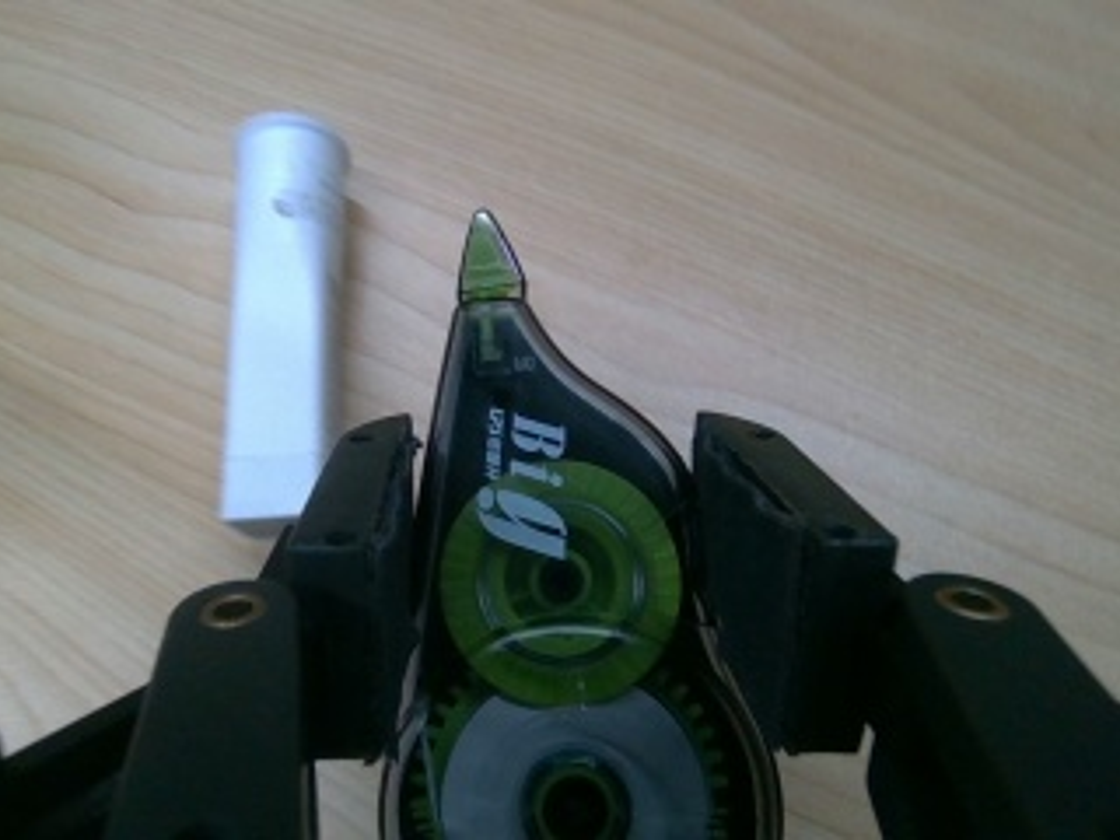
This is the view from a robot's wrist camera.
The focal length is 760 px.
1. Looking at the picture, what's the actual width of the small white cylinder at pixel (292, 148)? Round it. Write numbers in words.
Two centimetres
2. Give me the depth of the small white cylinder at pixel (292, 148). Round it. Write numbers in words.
Sixteen centimetres
